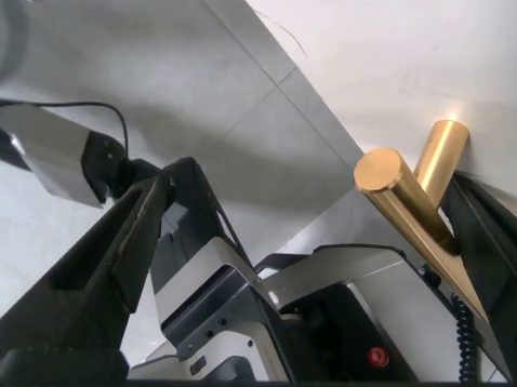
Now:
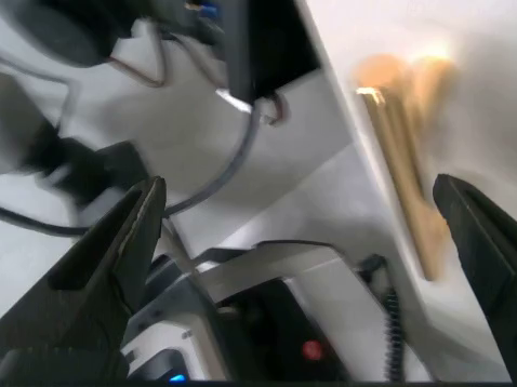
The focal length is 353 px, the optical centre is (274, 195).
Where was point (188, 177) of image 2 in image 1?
[246, 185]
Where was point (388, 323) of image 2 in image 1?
[460, 330]
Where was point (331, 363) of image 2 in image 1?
[399, 370]
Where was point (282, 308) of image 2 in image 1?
[346, 313]
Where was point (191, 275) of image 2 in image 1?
[254, 282]
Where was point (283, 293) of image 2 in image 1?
[347, 298]
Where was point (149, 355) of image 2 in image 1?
[217, 361]
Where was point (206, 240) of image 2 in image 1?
[267, 246]
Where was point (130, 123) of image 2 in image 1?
[189, 139]
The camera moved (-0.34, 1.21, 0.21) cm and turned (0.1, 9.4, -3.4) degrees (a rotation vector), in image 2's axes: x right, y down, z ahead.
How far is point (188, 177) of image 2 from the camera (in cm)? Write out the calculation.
In image 1: (246, 185)
Lens distortion: small
With the camera's turn undone = (246, 185) rotated by (-0.1, -9.4, 3.4) degrees = (187, 182)
Parallax in y = 182 - 177 = 5 px, too small to triangulate
Depth ≈ 82.6 cm
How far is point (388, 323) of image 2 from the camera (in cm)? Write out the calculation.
In image 1: (460, 330)
Lens distortion: small
With the camera's turn undone = (460, 330) rotated by (-0.1, -9.4, 3.4) degrees = (384, 330)
Parallax in y = 330 - 323 = 7 px, too small to triangulate
Depth ≈ 55.3 cm
